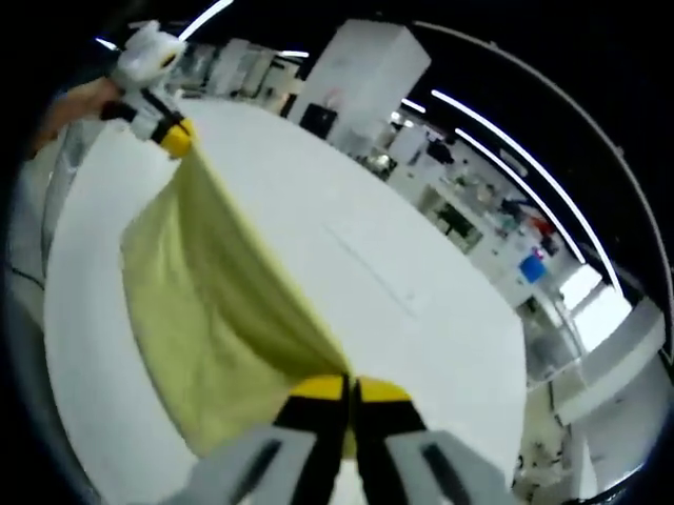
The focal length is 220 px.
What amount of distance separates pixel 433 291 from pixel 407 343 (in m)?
0.207

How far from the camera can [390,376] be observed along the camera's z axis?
290 millimetres

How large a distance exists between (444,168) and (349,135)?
1234 millimetres

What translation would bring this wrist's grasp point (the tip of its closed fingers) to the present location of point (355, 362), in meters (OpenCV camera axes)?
(0.001, 0.067, 0.155)

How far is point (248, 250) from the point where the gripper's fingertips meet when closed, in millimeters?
106

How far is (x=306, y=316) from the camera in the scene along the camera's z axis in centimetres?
12.6

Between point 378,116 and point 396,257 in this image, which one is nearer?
point 396,257

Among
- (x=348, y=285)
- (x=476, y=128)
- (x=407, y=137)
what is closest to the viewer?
(x=348, y=285)

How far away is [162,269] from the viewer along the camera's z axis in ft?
0.500

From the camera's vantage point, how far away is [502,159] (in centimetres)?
431.2

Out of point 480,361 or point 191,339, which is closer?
point 191,339

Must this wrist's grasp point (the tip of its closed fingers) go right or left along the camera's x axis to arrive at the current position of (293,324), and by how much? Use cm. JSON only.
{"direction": "left", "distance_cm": 4.3}

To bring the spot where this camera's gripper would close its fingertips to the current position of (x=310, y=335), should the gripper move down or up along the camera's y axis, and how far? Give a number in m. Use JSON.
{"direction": "up", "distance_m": 0.019}

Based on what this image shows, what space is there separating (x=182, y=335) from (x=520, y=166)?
661.6 cm

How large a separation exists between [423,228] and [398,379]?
651 mm

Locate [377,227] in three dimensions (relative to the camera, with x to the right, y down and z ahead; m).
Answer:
(0.087, -0.124, 0.602)

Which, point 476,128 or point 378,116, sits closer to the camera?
point 378,116

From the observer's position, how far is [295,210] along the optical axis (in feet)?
1.527

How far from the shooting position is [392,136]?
6.987 feet

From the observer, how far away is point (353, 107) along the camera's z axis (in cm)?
207.8

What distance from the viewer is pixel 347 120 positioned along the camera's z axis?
218.7 centimetres

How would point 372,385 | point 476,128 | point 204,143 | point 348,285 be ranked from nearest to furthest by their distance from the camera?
point 372,385, point 348,285, point 204,143, point 476,128

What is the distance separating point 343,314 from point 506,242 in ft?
7.474

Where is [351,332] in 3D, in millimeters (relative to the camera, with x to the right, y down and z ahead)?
(7, 88, 314)

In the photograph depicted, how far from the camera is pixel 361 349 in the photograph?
301mm

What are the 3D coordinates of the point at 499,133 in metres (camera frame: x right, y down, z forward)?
(3.202, -2.916, 3.098)

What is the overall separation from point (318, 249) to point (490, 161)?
21.872ft
